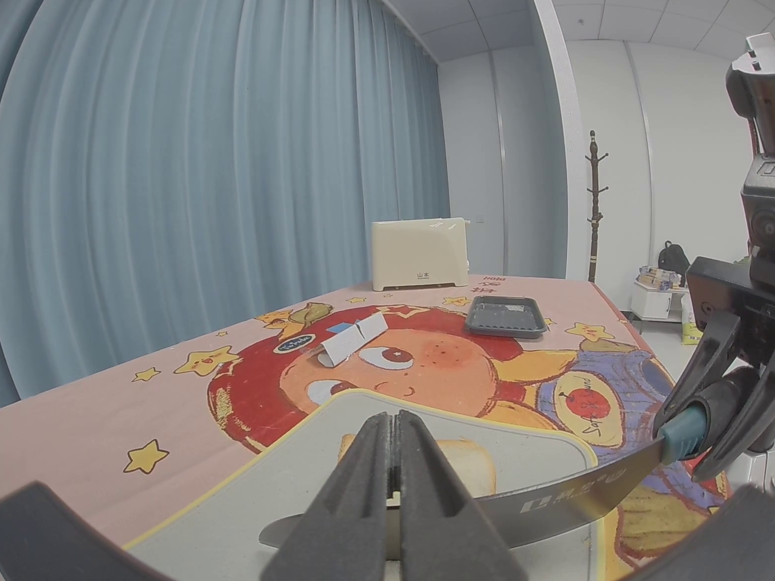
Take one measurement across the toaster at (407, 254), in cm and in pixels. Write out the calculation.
True size ≈ 21.2 cm
Edge pixels: (372, 256), (466, 251)
Size in pixels = sqrt((466 - 372)^2 + (256 - 251)^2) = 94 px
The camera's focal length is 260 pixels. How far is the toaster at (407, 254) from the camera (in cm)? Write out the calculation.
Distance = focal length * true size / size in pixels = 260 * 21.2 / 94 = 58.6 cm
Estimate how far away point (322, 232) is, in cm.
119.5
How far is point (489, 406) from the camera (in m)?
0.178
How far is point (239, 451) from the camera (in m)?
0.138
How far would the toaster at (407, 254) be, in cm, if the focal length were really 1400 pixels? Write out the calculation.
Distance = focal length * true size / size in pixels = 1400 * 21.2 / 94 = 315.7 cm
